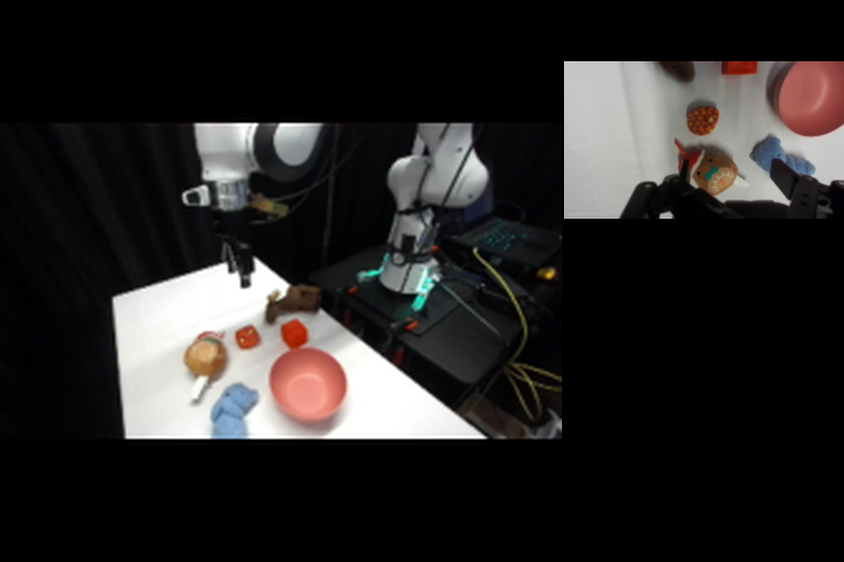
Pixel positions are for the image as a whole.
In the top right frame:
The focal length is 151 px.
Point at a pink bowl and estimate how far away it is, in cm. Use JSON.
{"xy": [810, 96], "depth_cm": 34.8}
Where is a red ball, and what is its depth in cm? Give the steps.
Location: (703, 119)
Edge pixels: (687, 120), (717, 120)
Size in the image = 717 − 687 = 30 px
Physical size ≈ 6.3 cm
Depth = focal length × physical size ÷ size in the image = 151 × 6.3 ÷ 30 = 31.7 cm
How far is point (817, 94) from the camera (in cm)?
34.6
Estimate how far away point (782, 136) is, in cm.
38.5
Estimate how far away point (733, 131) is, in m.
0.371
